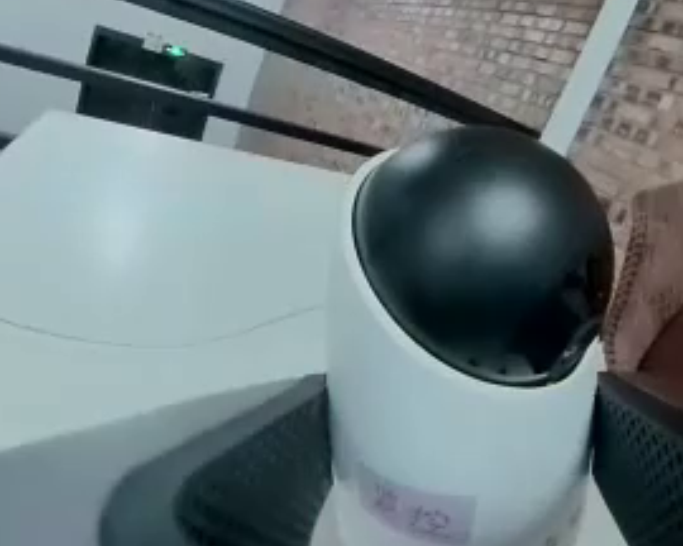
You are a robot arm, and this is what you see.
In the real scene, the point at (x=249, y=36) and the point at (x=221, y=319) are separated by 713 mm, point to point.
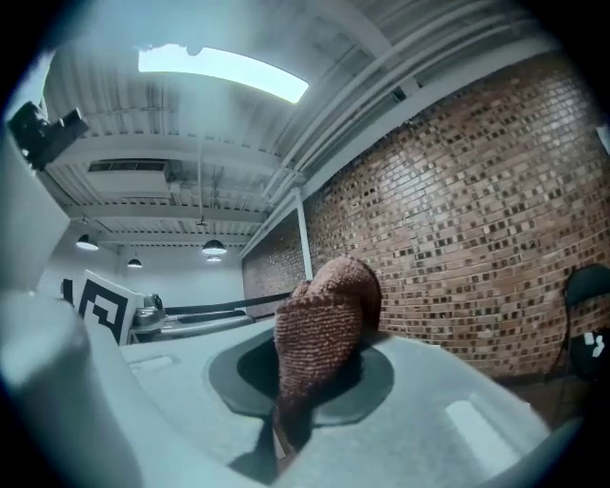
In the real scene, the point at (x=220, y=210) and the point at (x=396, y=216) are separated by 3499 mm, point to point.
